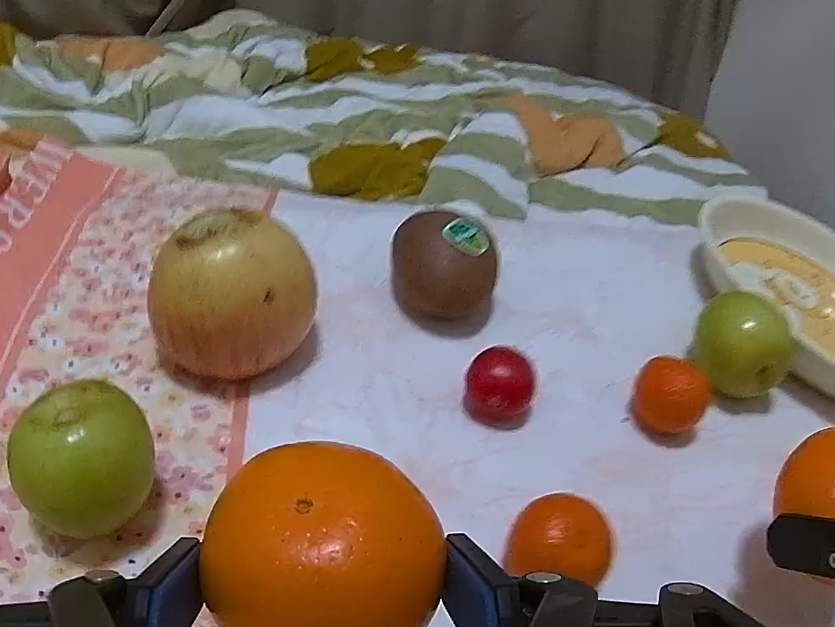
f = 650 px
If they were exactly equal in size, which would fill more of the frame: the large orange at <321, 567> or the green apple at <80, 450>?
the large orange
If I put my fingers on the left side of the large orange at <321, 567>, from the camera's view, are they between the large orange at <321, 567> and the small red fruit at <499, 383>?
no
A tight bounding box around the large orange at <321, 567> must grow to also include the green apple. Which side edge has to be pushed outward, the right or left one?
left
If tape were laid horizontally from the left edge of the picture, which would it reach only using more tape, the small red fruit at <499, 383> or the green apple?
the small red fruit
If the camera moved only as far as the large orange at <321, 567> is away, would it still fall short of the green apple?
yes
